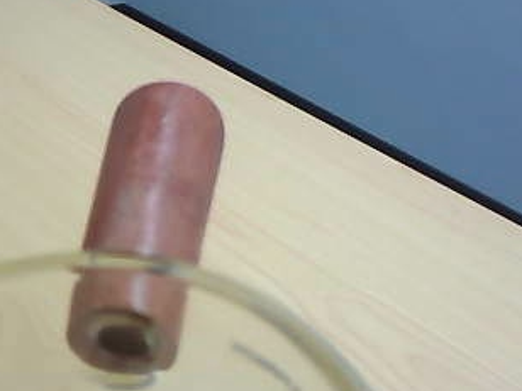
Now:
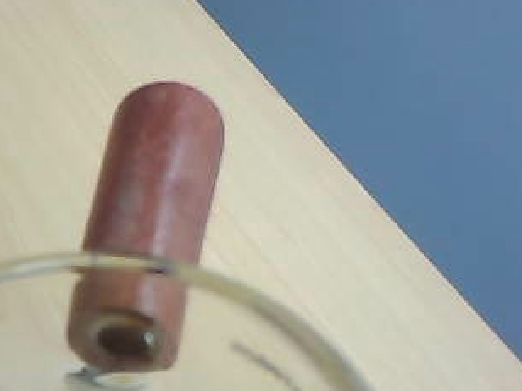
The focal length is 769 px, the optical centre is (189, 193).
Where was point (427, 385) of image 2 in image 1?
[508, 325]
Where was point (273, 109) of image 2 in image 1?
[278, 114]
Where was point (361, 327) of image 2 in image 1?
[422, 292]
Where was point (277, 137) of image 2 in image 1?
[288, 140]
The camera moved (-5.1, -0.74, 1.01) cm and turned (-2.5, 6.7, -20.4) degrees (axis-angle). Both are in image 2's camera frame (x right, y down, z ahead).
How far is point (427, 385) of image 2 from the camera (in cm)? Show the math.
In image 1: (508, 325)
Lens distortion: small
Corrected for the turn = (508, 325) rotated by (2.5, -6.7, 20.4) degrees = (350, 370)
Shift in x = 350 - 427 = -77 px
Pixels from centre = 350 - 189 = 161 px
Depth = (focal length * move right - pixels from centre * move ahead) / shift = (769 * (-5.1) - 161 * 1.01) / (-77) = (-3921.9 - 162.61) / (-77) = -4084.51 / (-77) = 53.0 cm
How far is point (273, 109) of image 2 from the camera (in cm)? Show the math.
In image 1: (278, 114)
Lens distortion: small
Corrected for the turn = (278, 114) rotated by (2.5, -6.7, 20.4) degrees = (217, 102)
Shift in x = 217 - 273 = -56 px
Pixels from centre = 217 - 189 = 28 px
Depth = (focal length * move right - pixels from centre * move ahead) / shift = (769 * (-5.1) - 28 * 1.01) / (-56) = (-3921.9 - 28.28) / (-56) = -3950.18 / (-56) = 70.5 cm
